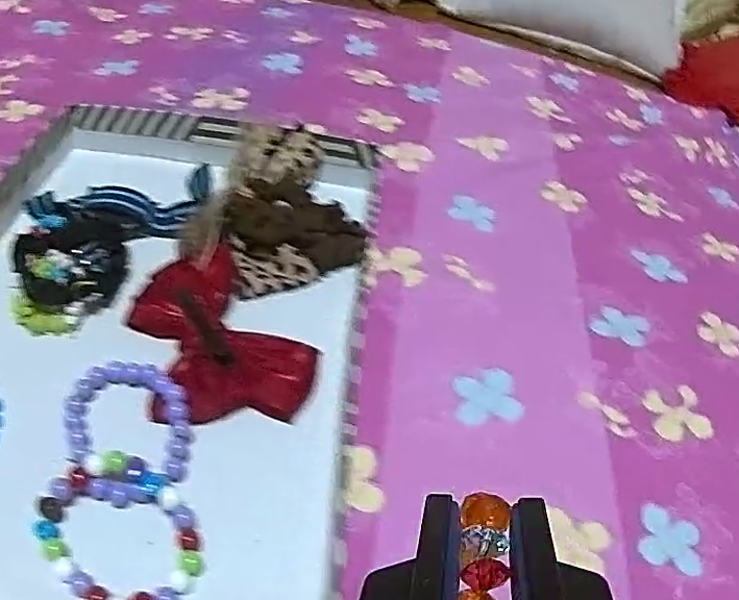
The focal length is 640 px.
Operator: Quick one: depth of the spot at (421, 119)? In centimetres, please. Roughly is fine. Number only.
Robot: 54
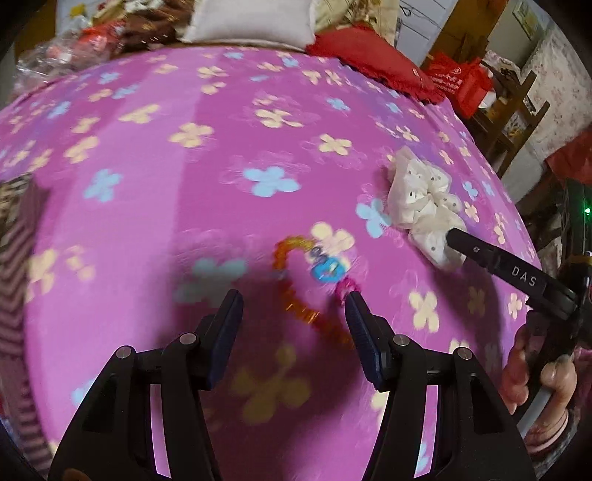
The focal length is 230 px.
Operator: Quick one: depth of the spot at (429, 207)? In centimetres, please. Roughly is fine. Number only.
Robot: 18
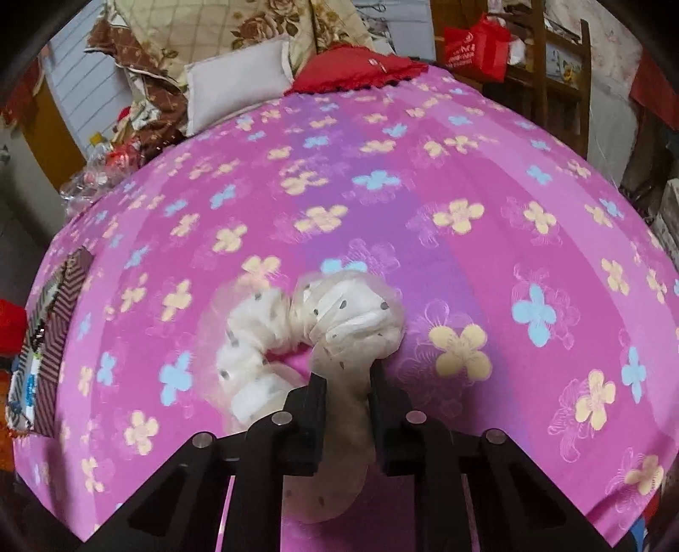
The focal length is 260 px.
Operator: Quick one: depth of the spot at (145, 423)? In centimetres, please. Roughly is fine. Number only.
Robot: 14
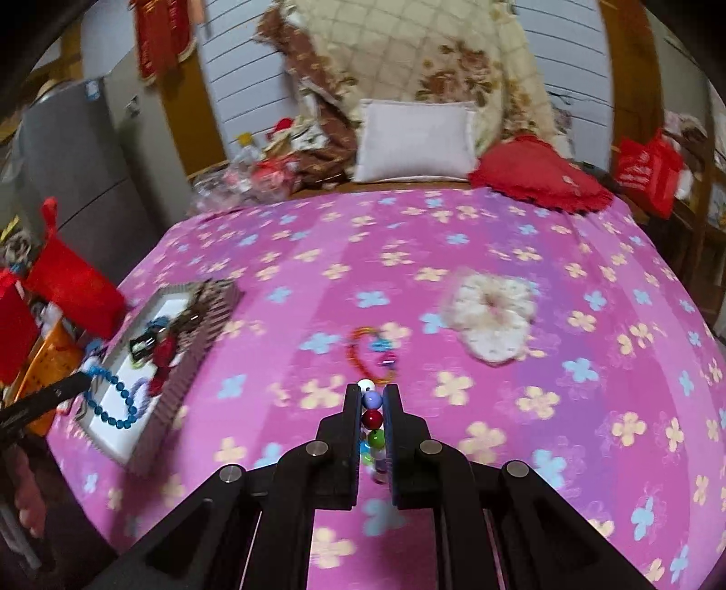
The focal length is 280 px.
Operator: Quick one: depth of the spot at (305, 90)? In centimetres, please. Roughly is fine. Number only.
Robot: 72
